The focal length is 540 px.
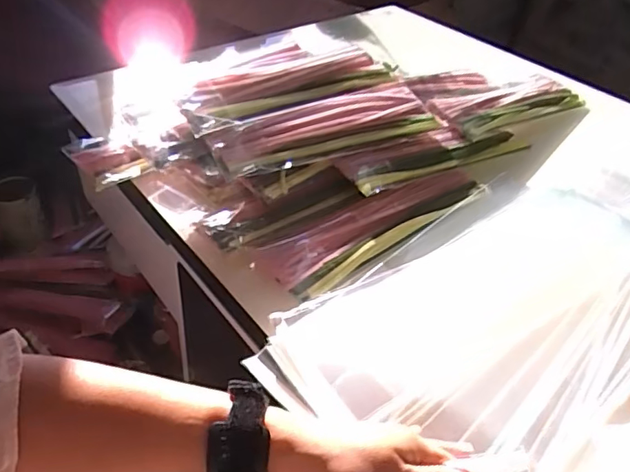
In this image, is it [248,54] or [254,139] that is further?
[248,54]

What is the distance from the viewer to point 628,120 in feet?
2.939

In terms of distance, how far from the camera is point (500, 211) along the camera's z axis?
2.178 ft

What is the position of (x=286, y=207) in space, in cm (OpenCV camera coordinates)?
(-3.2, -3.2, 59.9)

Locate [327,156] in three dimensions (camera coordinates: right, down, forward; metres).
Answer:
(0.014, -0.092, 0.629)

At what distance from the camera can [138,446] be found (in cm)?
31.7

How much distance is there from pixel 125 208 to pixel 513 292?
839 mm

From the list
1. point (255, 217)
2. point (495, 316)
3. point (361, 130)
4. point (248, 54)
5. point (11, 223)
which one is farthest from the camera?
point (11, 223)

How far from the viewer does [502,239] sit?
0.617 meters

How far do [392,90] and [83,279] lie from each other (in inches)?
28.67

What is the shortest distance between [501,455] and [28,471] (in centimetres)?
32.5

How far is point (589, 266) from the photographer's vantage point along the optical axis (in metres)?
0.587

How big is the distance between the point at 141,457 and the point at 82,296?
0.818 metres

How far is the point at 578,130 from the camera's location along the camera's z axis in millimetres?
864

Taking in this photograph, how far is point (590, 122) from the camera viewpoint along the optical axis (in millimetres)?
891

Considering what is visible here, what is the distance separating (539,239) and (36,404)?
1.716ft

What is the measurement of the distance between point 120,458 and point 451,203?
1.545 ft

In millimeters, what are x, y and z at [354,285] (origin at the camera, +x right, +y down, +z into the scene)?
(39, 49, 541)

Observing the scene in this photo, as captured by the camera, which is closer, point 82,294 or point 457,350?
point 457,350

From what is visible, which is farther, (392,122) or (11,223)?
(11,223)

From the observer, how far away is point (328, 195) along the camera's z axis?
63.6 cm

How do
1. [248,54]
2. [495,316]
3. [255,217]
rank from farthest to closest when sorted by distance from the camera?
[248,54] → [255,217] → [495,316]

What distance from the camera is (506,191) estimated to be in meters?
0.707
